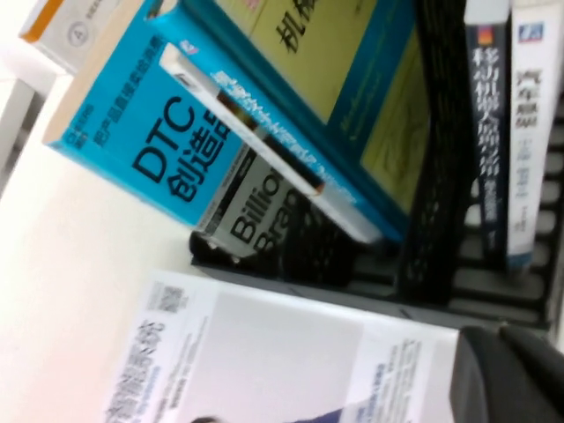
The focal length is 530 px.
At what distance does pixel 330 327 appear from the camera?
387mm

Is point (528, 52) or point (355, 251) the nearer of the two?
point (528, 52)

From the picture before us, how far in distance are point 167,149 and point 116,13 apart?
0.269ft

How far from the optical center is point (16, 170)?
0.691 meters

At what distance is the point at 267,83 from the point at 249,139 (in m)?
0.043

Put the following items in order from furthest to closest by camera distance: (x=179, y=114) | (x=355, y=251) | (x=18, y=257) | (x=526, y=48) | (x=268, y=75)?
(x=18, y=257), (x=355, y=251), (x=179, y=114), (x=268, y=75), (x=526, y=48)

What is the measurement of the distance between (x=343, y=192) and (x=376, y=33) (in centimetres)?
10.2

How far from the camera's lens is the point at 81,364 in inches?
20.69

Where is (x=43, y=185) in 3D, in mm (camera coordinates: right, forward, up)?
(-288, 656, 46)

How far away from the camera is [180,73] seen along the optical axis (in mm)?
265

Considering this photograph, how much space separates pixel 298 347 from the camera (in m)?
0.393

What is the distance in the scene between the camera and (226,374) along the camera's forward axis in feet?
1.350

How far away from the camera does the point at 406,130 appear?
383 millimetres

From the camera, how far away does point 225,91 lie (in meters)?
0.273

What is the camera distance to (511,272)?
1.215 ft

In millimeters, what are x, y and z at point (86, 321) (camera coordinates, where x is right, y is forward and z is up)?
(-196, 545, -99)

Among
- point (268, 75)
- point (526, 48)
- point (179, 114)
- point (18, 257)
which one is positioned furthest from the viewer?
point (18, 257)

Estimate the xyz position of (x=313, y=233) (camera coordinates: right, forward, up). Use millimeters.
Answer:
(24, 396, -8)

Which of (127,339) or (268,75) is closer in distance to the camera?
(268,75)

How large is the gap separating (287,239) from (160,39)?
5.94 inches

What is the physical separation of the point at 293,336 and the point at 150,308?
144mm

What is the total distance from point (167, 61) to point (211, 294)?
231 mm

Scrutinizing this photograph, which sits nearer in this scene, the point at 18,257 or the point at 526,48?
the point at 526,48
